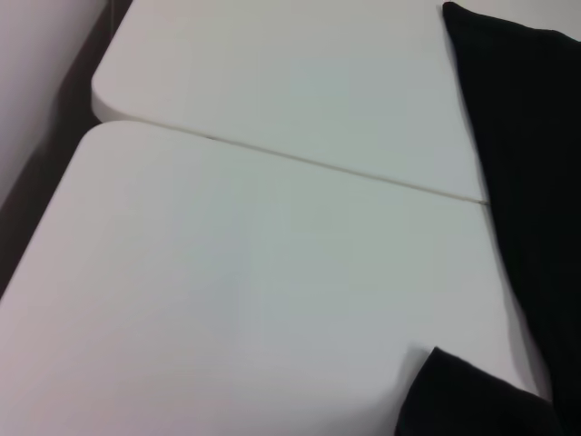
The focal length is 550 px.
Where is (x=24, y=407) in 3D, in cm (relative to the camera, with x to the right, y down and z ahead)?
(-10.3, 7.4, 22.1)

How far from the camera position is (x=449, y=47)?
51.8cm

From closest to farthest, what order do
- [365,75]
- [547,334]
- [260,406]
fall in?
[260,406] < [547,334] < [365,75]

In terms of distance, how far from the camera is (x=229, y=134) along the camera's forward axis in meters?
0.358

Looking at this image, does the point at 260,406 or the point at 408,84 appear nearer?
the point at 260,406

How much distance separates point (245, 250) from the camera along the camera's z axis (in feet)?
0.984

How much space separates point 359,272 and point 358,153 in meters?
0.106

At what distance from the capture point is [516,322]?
0.311 m

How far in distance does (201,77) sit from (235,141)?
0.067m

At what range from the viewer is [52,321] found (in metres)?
0.247

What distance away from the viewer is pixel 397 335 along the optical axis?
0.928ft

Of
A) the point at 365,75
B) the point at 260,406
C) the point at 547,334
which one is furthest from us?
the point at 365,75

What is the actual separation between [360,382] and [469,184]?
18.9 cm

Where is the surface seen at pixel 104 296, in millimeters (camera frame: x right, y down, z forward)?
(-84, 35, 261)

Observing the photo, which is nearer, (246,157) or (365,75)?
(246,157)

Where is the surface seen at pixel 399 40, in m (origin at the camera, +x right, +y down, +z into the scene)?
(0.104, -0.164, 0.505)

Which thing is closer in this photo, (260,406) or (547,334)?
(260,406)

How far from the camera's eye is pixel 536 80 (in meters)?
0.504

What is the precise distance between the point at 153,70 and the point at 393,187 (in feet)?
0.596

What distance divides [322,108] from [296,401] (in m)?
0.228

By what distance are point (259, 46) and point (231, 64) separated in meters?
0.039

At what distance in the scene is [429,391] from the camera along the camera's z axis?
268 mm

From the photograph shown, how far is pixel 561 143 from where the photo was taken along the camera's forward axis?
442 mm
